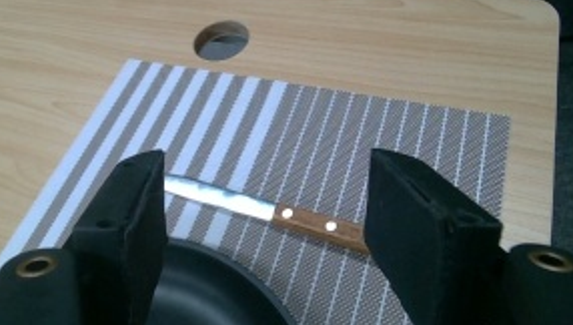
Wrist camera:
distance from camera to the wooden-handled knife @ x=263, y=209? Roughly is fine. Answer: 28 cm
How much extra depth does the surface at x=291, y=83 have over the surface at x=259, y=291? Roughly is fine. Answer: 11 cm
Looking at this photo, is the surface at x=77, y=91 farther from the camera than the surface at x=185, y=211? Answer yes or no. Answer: yes
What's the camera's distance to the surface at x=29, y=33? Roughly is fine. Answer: 41 cm
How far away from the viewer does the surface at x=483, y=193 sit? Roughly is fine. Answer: 28 cm
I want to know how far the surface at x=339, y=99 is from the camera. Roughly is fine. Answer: 33 cm
